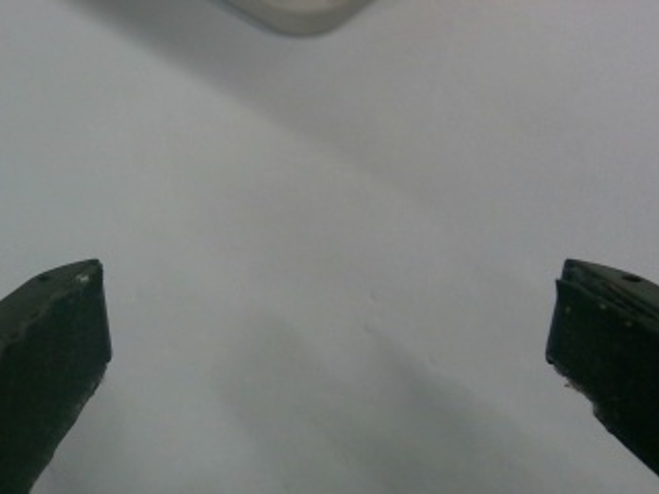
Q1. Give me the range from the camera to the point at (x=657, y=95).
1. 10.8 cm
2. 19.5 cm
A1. 2.

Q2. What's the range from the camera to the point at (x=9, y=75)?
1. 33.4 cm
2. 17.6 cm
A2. 2.

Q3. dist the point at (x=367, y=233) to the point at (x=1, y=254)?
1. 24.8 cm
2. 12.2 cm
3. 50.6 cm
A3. 2.

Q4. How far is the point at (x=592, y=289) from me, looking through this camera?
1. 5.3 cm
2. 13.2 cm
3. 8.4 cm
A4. 3.

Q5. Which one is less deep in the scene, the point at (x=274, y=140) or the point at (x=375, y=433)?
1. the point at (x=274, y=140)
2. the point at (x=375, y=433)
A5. 2.

